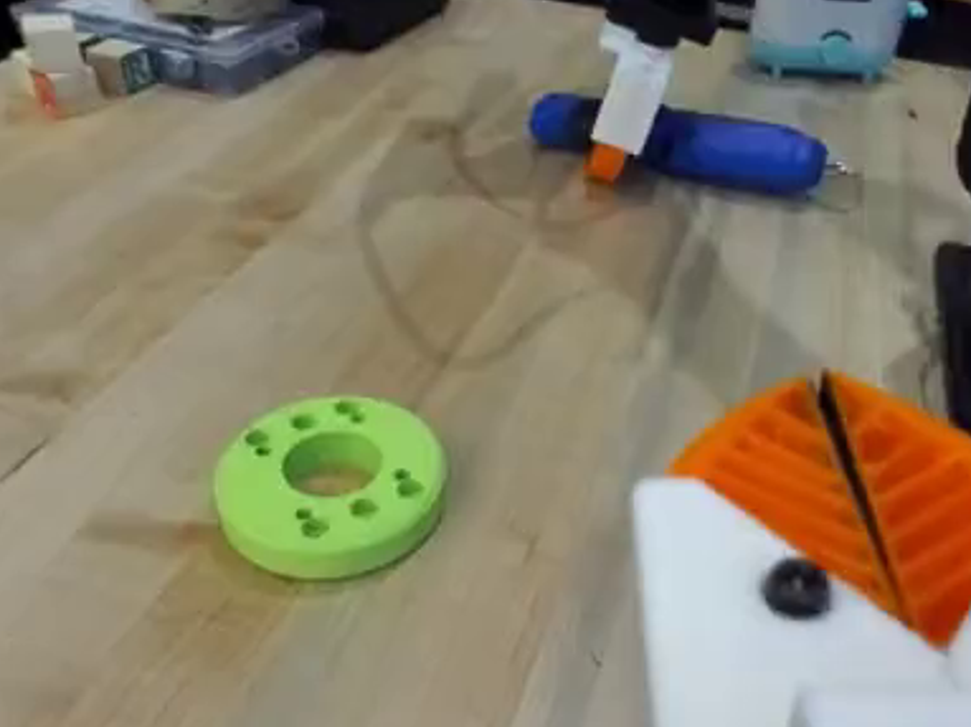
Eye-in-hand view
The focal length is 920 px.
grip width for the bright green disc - 8cm
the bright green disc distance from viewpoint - 38cm
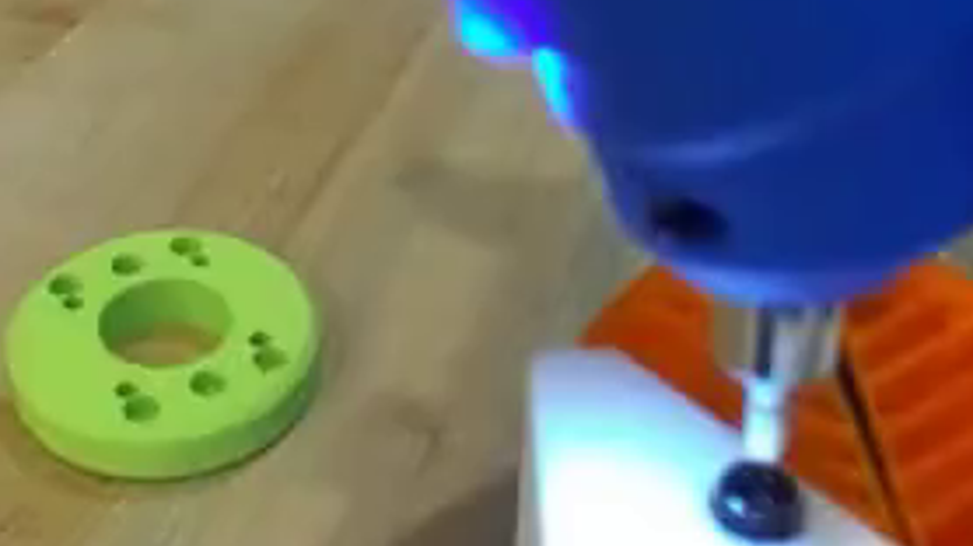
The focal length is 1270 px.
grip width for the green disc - 9cm
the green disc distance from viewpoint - 39cm
